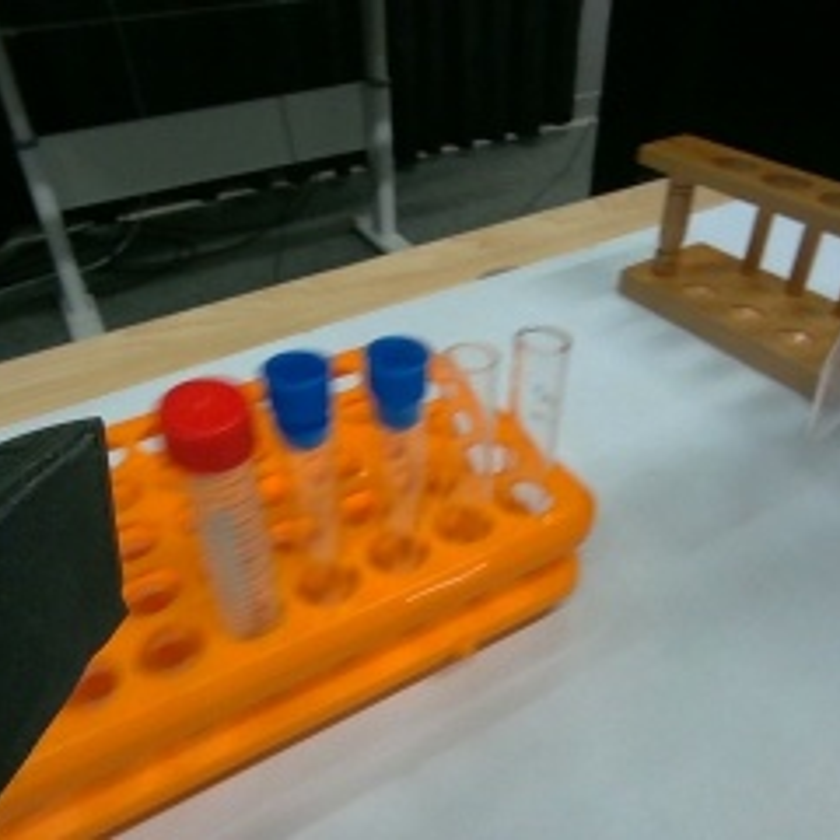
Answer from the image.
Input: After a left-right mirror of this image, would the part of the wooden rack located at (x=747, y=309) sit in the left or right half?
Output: left
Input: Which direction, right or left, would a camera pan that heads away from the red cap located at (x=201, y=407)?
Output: right
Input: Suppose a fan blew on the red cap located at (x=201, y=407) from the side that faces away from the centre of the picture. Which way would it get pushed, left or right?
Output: right
